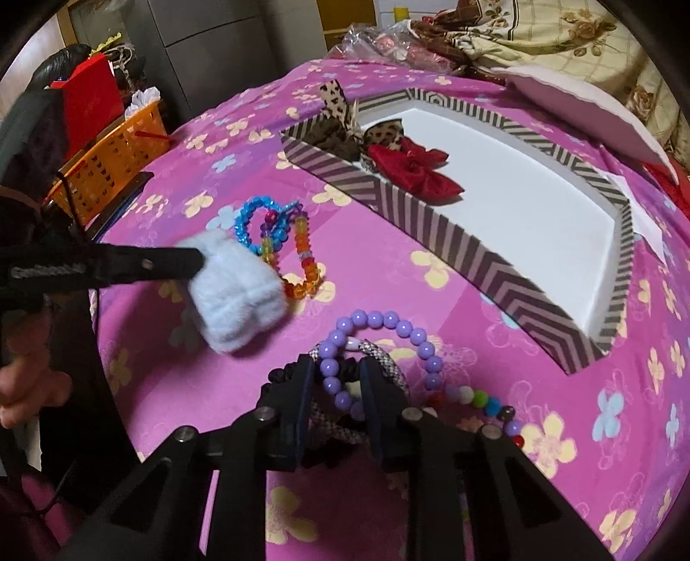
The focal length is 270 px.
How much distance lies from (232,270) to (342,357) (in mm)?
76

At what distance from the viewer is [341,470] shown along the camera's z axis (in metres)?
0.111

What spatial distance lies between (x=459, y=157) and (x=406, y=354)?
0.217 m

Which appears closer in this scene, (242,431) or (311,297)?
(242,431)

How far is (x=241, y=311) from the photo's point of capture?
128 millimetres

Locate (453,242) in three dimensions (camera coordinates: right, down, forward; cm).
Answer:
(7.1, -3.1, 14.1)

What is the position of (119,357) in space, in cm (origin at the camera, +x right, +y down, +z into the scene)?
(-18.3, 5.3, 16.7)

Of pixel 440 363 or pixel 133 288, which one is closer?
pixel 440 363

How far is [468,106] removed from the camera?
24.0 cm

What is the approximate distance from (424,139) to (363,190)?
0.480 ft

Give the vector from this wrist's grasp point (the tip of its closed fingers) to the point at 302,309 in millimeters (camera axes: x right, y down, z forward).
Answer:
(-20, -28, 34)

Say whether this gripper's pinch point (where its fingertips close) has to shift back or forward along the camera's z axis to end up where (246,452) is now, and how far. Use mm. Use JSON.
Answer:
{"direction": "back", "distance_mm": 70}

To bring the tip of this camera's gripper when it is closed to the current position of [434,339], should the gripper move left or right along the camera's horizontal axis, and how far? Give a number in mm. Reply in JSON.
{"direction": "right", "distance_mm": 56}

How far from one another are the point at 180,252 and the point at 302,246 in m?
0.087

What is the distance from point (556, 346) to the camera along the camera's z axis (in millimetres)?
108

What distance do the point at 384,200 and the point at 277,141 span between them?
0.218 meters

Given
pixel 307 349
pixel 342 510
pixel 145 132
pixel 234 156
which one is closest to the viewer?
pixel 342 510

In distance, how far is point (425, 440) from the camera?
0.062m

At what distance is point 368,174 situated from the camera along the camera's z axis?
0.167m

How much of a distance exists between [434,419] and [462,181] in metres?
0.212

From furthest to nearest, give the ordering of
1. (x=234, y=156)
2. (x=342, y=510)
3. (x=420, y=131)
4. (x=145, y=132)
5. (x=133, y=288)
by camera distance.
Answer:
(x=145, y=132) > (x=234, y=156) > (x=420, y=131) > (x=133, y=288) > (x=342, y=510)

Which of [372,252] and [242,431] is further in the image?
[372,252]

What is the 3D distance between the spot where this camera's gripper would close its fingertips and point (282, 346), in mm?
39

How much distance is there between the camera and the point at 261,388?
13.8 cm

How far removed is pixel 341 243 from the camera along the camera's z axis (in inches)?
7.37

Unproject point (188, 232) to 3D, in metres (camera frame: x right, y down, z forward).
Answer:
(-0.143, -0.062, 0.230)

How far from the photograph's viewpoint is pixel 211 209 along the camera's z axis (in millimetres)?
243
